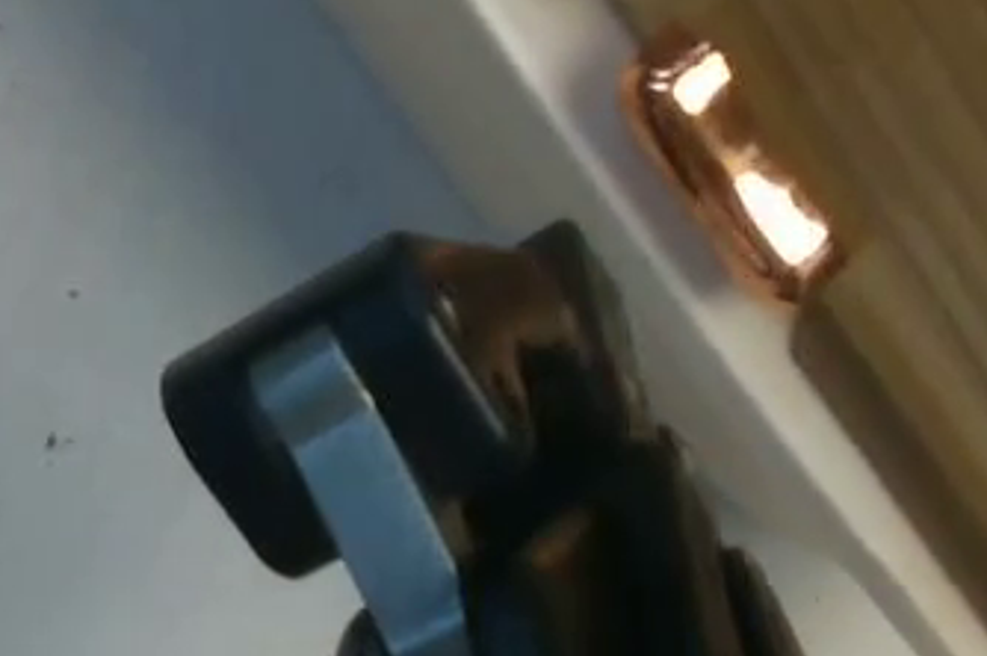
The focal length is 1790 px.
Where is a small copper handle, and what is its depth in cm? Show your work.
Location: (725, 166)
Opposite edges: (650, 43), (811, 284)
Size in the image = sqrt((811 - 650)**2 + (284 - 43)**2) = 290 px
Real size ~ 4.1 cm
Distance from the camera = focal length * real size / size in the image = 1790 * 4.1 / 290 = 25.3 cm
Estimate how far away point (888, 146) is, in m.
0.228
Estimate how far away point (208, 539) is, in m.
0.392
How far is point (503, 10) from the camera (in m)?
0.241
